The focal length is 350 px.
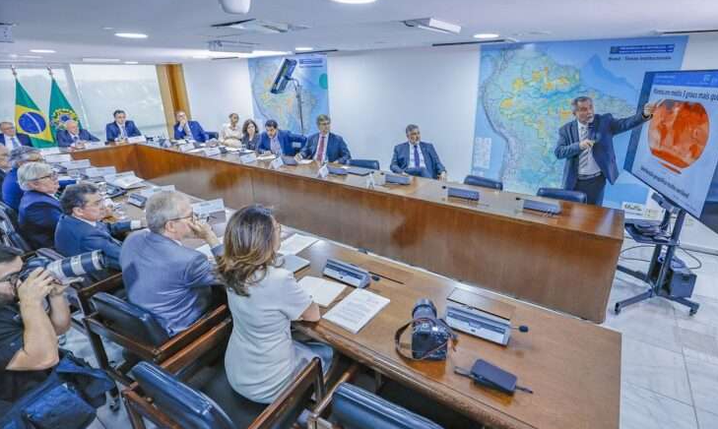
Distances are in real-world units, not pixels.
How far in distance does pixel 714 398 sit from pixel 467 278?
64.1 inches

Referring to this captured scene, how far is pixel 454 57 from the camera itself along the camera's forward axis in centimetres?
499

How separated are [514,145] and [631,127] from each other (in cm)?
158

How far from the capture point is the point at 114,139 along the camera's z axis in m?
6.36

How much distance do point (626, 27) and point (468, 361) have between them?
3251mm

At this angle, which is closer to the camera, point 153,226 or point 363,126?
point 153,226

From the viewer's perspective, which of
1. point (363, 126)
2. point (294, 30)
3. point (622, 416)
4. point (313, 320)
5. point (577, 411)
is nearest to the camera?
point (577, 411)

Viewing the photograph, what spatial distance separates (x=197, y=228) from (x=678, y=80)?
12.5 feet

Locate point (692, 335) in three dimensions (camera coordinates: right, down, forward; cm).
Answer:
(244, 88, 248)

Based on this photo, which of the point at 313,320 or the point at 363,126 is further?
the point at 363,126

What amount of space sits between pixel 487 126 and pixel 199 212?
3.98 m

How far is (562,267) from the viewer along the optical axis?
100 inches

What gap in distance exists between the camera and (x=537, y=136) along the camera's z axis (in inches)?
178

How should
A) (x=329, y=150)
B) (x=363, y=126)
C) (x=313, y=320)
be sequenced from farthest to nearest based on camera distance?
(x=363, y=126), (x=329, y=150), (x=313, y=320)

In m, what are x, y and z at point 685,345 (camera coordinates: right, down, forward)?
(2.29, 0.92, 2.38)

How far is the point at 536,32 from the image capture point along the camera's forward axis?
11.0ft

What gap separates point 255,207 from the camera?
4.78 feet

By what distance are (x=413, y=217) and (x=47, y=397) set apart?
103 inches

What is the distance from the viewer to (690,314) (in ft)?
8.82

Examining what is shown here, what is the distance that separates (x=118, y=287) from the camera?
225 centimetres

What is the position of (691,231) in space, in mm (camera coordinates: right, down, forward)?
(3626, 189, 3708)

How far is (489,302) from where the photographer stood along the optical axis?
1.62 m

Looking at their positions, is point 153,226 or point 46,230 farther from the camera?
point 46,230
